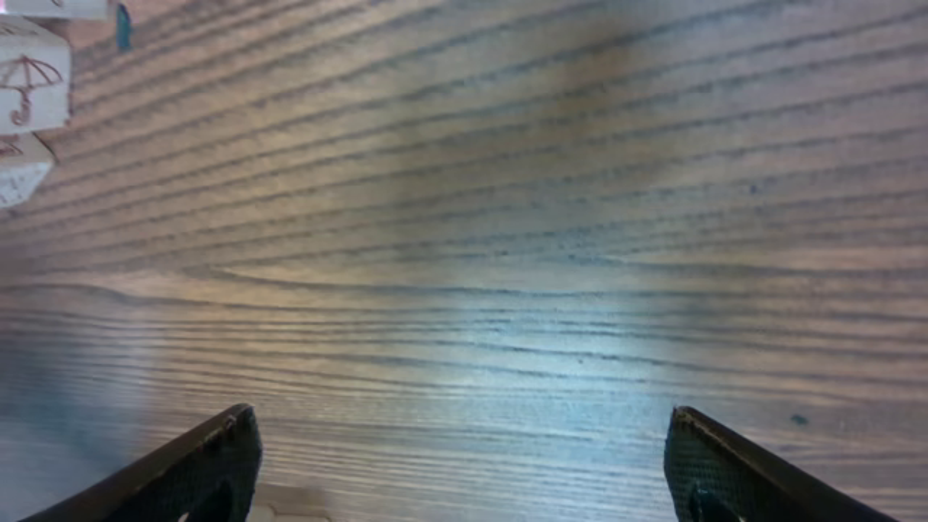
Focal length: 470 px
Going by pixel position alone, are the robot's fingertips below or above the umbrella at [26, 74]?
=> below
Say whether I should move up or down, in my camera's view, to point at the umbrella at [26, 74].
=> up
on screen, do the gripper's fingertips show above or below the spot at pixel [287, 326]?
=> below
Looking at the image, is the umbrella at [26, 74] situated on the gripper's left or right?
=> left
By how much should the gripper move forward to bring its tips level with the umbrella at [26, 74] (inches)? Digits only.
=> 3.1
